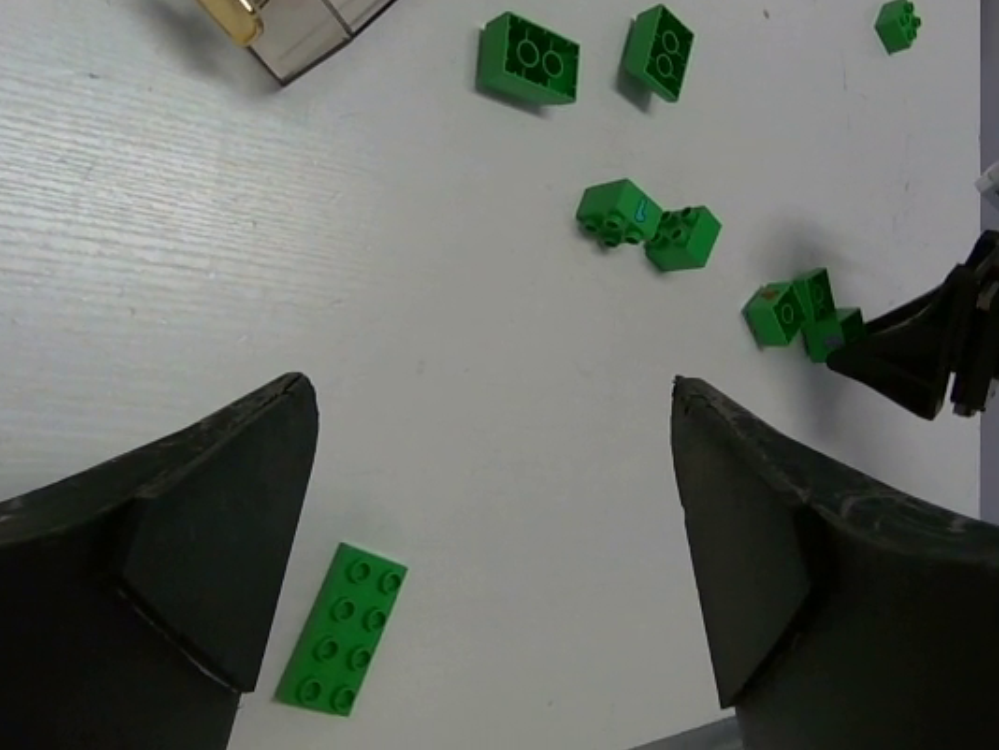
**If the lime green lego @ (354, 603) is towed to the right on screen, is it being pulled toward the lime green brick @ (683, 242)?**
Yes

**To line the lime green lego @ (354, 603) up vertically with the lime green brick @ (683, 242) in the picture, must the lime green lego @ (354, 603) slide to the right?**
Yes

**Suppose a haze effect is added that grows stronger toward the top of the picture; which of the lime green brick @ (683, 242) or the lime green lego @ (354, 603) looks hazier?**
The lime green brick

